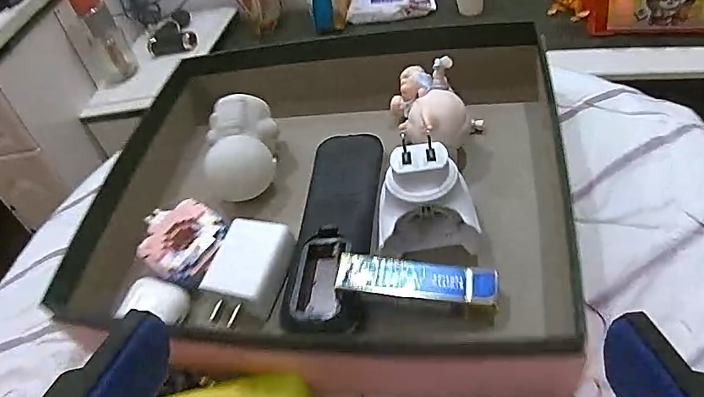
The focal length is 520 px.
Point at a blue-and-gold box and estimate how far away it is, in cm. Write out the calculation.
Pixel: (419, 279)
Edges: (338, 272), (497, 290)
Size in the image = √((497 − 338)² + (290 − 272)²) = 160 px
True size ≈ 7.8 cm
Distance from the camera = focal length × true size ÷ size in the image = 520 × 7.8 ÷ 160 = 25.4 cm
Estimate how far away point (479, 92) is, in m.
0.37
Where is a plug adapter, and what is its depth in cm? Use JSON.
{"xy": [428, 190], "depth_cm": 26.2}
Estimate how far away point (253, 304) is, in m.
0.26
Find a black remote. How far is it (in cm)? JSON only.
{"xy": [339, 216], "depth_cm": 30.2}
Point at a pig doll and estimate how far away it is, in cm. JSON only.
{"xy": [436, 109], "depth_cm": 30.7}
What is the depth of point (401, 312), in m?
0.26
